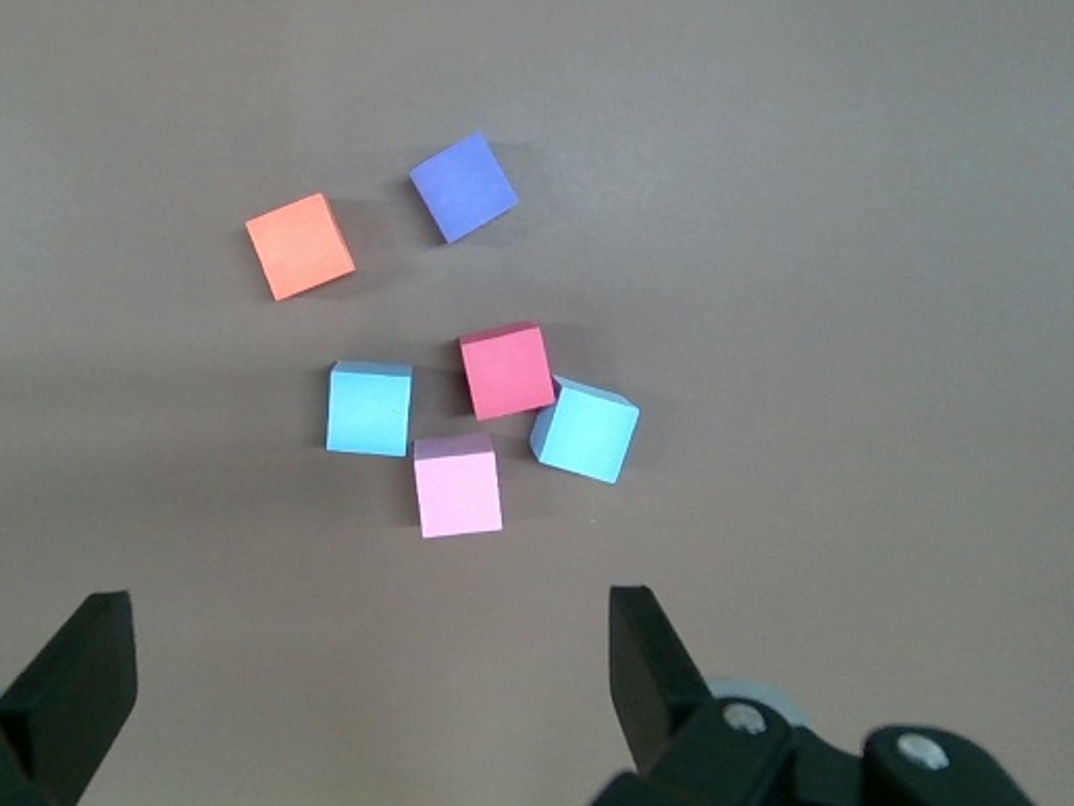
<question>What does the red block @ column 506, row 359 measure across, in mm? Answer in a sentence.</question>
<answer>To fit around the red block @ column 506, row 359, the fingers should spread 60 mm.</answer>
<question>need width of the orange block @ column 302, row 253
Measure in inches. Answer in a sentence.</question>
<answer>The span of the orange block @ column 302, row 253 from edge to edge is 2.3 in.</answer>
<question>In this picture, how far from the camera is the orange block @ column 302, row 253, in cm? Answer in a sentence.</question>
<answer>In this image, the depth of the orange block @ column 302, row 253 is roughly 58.3 cm.</answer>
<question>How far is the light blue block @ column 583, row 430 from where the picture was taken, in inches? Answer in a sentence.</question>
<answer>Along the camera's viewing axis, the light blue block @ column 583, row 430 is 23.4 in out.</answer>
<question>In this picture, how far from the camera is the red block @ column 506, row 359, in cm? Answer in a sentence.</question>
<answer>The z-distance from the camera to the red block @ column 506, row 359 is 59.5 cm.</answer>
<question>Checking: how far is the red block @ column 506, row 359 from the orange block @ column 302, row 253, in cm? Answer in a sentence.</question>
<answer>The Euclidean distance from the red block @ column 506, row 359 to the orange block @ column 302, row 253 measures 16.8 cm.</answer>
